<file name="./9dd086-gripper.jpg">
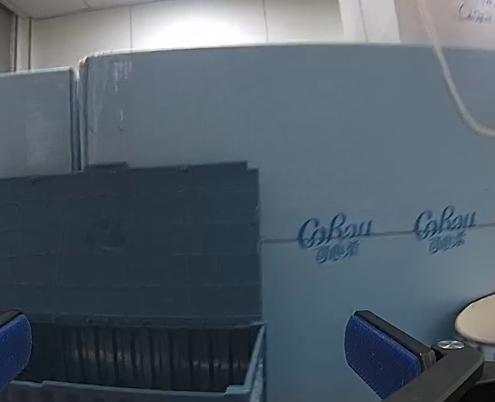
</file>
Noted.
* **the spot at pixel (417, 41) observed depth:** 350 millimeters
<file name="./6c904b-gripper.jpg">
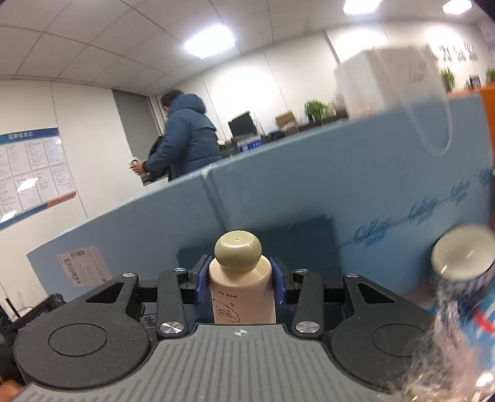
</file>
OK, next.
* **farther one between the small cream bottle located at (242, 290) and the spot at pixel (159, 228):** the spot at pixel (159, 228)
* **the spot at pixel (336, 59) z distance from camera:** 2937 millimeters
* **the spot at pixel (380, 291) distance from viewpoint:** 70 millimeters
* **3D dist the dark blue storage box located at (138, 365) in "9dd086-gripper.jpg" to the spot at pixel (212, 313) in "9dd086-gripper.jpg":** 58 millimeters
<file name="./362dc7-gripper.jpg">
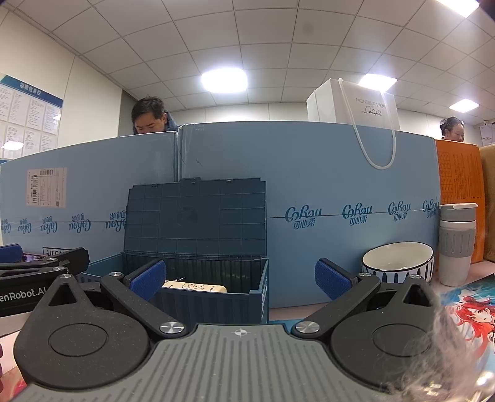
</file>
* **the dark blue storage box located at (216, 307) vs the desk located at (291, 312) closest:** the dark blue storage box
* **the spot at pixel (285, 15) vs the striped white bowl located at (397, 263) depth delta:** 1325 millimeters
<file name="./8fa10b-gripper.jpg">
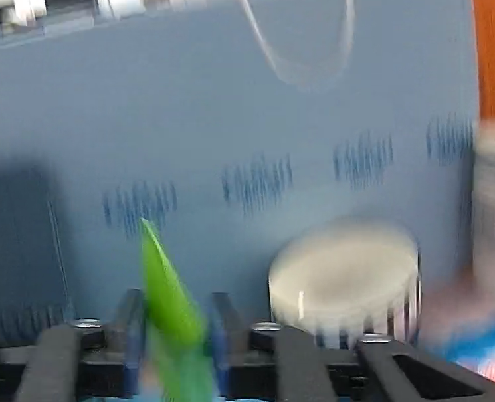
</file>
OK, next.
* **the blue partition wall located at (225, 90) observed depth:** 331 millimeters
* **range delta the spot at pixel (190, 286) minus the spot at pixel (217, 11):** 59 millimeters
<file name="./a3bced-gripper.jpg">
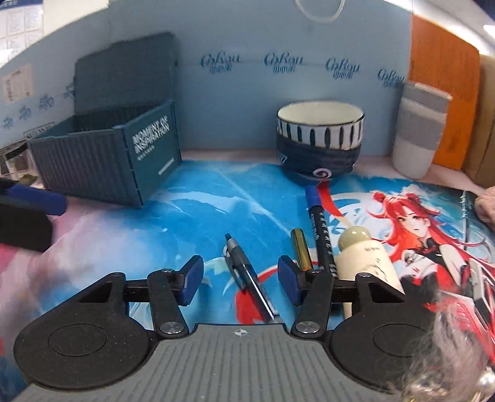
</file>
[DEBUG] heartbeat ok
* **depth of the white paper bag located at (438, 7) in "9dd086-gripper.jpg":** 354 millimeters
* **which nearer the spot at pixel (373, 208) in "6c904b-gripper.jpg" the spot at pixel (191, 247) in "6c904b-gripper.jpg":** the spot at pixel (373, 208) in "6c904b-gripper.jpg"
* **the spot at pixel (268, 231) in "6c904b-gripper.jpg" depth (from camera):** 251 millimeters
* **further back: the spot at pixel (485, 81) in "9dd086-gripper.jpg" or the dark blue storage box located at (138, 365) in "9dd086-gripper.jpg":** the spot at pixel (485, 81) in "9dd086-gripper.jpg"
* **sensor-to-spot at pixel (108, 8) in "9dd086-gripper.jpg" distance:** 3880 millimeters
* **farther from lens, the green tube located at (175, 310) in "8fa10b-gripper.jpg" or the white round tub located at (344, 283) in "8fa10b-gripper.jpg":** the white round tub
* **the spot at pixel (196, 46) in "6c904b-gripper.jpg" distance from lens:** 2490 millimeters
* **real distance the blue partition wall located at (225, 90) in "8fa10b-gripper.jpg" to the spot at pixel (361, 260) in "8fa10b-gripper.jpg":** 156 millimeters
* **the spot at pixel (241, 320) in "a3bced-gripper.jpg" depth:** 137 millimeters
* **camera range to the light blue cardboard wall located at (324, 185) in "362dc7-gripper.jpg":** 307 millimeters
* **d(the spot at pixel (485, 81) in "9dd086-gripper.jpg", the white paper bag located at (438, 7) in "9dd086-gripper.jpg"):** 72 millimeters
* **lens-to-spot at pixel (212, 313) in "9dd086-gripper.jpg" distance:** 281 millimeters
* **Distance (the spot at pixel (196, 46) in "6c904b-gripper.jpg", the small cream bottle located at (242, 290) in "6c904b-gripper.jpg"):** 3253 millimeters
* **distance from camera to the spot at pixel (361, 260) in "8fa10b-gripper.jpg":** 358 millimeters
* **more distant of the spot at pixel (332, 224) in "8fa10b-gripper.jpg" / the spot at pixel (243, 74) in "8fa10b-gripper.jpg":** the spot at pixel (332, 224) in "8fa10b-gripper.jpg"
